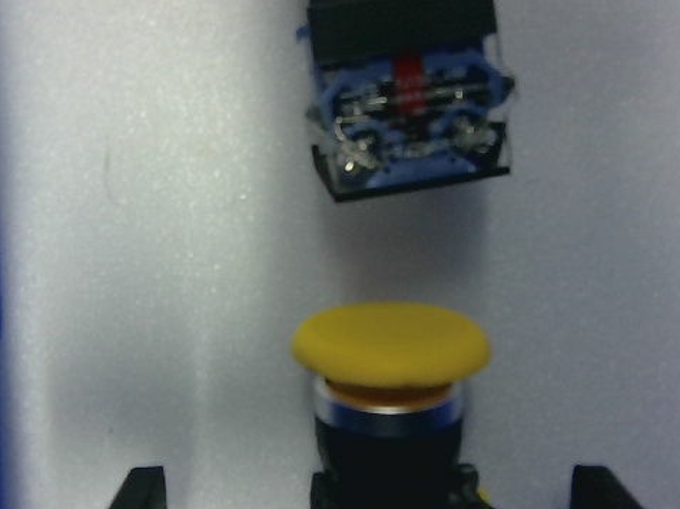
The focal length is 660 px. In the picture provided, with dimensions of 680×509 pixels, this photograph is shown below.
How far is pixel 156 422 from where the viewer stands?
0.154 metres

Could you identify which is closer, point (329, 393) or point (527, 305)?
point (329, 393)

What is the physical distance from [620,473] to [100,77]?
0.496ft

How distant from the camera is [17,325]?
0.149m

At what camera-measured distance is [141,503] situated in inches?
5.01

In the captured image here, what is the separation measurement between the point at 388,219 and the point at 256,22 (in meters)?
0.052

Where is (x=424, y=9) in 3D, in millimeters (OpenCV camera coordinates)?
(15, -42, 114)

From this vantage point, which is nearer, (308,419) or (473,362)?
(473,362)

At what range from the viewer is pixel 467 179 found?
0.120m

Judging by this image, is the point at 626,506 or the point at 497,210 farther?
the point at 497,210

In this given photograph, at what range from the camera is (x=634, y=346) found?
0.516ft

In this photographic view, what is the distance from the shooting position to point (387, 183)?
120mm

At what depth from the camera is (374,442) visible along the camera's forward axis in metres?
0.125

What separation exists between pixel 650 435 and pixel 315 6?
0.125 metres

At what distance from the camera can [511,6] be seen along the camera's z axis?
14.5 cm

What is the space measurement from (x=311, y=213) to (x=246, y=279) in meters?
0.021

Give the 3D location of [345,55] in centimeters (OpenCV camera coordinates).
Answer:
(0.1, -3.5, 11.4)

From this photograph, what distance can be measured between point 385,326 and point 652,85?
8.0cm

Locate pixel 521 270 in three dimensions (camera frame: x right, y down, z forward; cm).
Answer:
(4.2, 0.4, 15.4)

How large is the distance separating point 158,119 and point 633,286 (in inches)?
4.51

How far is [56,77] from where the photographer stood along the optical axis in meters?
0.142
